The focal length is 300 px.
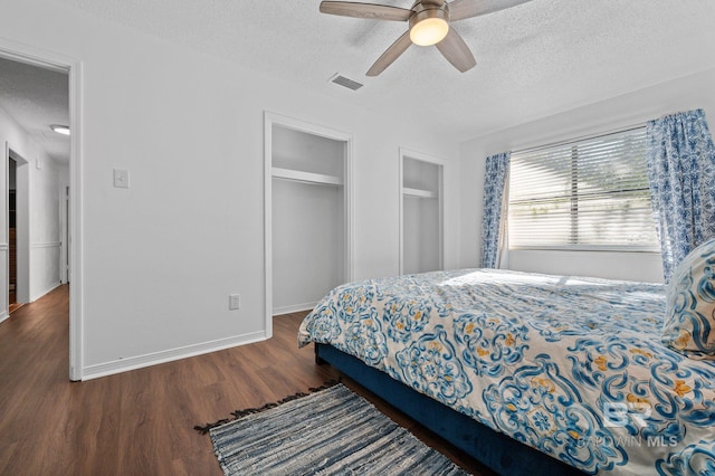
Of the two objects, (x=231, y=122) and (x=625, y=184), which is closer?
(x=231, y=122)

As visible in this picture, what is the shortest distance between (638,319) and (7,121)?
235 inches

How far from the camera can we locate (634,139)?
3.13m

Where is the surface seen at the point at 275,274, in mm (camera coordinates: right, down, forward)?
(-1014, 448, 3762)

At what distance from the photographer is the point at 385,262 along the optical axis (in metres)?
3.74

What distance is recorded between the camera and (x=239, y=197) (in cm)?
265

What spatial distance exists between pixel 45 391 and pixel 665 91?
5431mm

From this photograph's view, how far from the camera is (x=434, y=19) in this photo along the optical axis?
5.76 feet

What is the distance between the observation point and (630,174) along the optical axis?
3.14m

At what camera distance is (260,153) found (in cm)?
276

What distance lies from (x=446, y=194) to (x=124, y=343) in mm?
4056

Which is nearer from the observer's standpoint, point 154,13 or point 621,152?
point 154,13

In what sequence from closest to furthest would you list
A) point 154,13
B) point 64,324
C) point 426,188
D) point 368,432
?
point 368,432 → point 154,13 → point 64,324 → point 426,188

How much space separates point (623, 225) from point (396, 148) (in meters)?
2.61

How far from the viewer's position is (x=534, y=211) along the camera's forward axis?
387 cm

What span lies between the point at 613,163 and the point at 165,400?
4.46 metres

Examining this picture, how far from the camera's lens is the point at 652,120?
2957 millimetres

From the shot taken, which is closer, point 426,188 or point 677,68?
point 677,68

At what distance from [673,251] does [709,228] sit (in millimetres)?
300

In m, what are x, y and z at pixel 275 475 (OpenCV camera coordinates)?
(-0.32, 0.93, 1.19)

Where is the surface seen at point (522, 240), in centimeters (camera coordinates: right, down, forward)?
(215, 4, 397)

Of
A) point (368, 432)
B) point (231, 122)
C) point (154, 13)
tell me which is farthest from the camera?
point (231, 122)

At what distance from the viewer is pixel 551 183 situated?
372 centimetres
